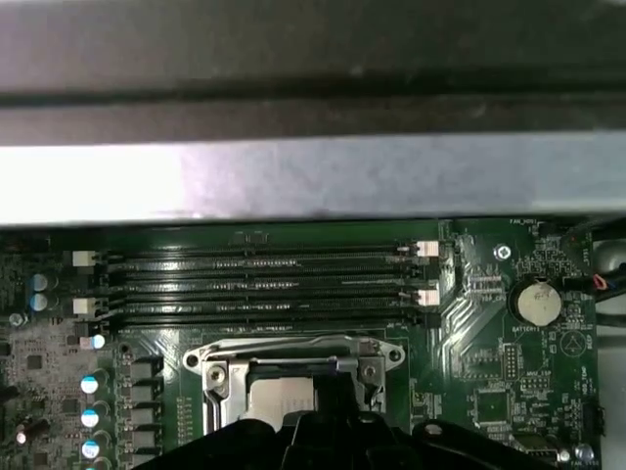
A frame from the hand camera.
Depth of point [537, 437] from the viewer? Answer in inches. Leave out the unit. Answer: 7.0
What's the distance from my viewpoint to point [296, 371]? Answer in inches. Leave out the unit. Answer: 6.9
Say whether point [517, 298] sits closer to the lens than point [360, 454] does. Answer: No.
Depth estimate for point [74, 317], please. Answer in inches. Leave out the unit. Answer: 7.1
